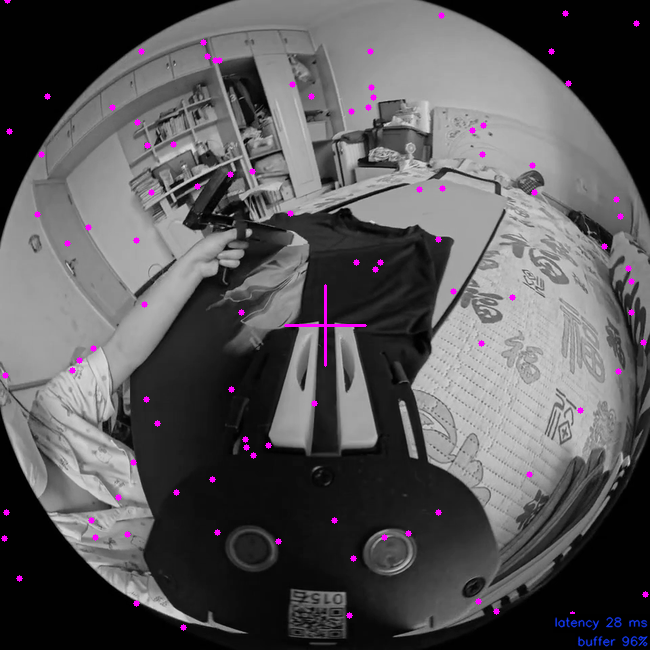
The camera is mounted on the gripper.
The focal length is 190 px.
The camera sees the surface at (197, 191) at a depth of 183.4 cm.
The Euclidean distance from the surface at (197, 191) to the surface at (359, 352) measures 305.9 cm.
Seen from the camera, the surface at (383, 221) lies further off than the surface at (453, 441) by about 34.1 cm.
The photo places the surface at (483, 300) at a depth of 26.2 cm.
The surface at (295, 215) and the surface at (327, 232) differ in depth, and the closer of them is the surface at (327, 232).
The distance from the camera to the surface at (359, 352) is 9.4 cm.
